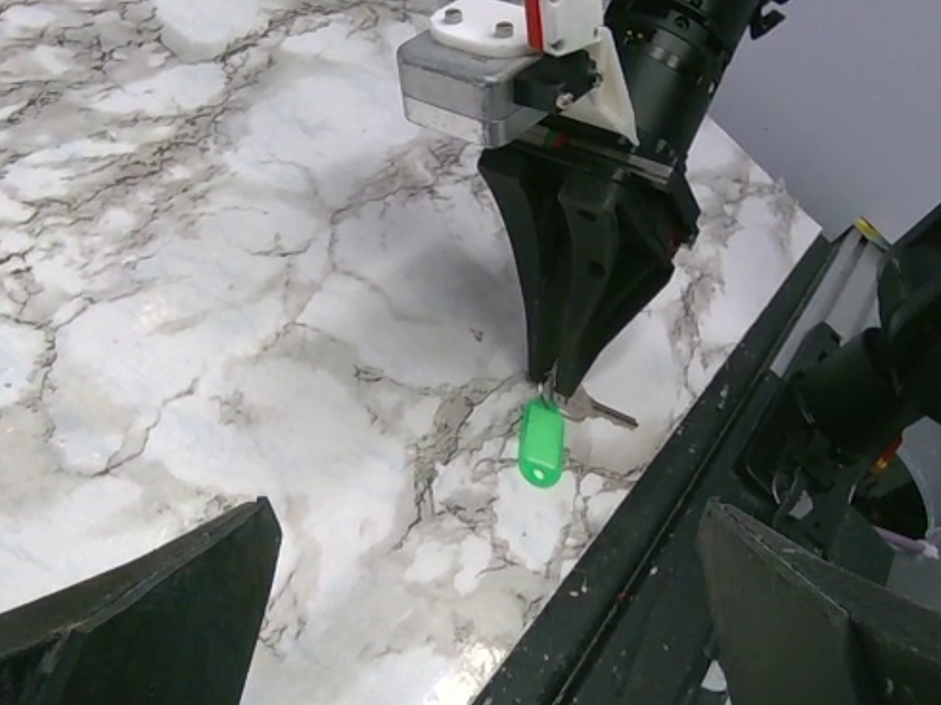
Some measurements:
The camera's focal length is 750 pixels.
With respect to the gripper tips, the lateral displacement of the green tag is 17 mm right.
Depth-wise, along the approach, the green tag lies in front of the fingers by 138 mm.
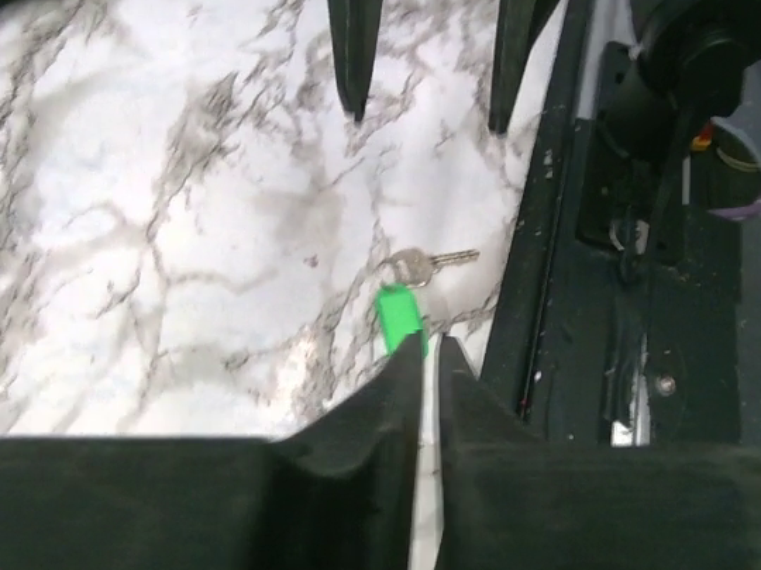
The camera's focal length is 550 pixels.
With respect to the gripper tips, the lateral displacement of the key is 17 mm left.
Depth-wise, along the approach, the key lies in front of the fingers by 132 mm.
